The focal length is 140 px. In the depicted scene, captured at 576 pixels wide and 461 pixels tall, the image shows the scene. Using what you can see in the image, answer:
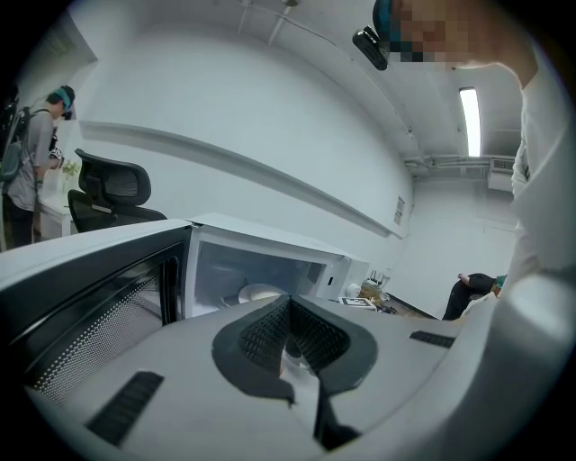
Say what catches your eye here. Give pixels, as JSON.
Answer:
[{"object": "person", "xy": [31, 170]}, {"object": "plate", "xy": [260, 293]}]

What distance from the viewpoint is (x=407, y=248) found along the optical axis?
2.571 m

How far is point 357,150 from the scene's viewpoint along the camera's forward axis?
1570mm

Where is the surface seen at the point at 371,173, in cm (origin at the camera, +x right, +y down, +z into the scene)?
(123.6, -85.1, 175.1)

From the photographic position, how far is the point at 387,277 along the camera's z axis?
2710 mm

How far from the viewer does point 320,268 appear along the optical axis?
0.333 meters

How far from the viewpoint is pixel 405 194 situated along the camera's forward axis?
240.8 centimetres

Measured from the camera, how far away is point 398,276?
2.588m

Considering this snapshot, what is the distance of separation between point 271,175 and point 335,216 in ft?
3.279

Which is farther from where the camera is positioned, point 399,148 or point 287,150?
point 399,148

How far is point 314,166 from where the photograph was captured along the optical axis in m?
1.339

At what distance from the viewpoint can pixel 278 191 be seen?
4.547 feet

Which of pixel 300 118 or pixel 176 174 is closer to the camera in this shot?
pixel 176 174

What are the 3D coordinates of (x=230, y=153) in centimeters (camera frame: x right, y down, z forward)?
(-49.1, -66.6, 103.4)

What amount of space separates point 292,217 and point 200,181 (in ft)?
3.239

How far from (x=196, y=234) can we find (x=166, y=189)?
1229 mm

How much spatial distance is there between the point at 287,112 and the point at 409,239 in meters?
3.483

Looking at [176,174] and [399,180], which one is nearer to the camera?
[176,174]
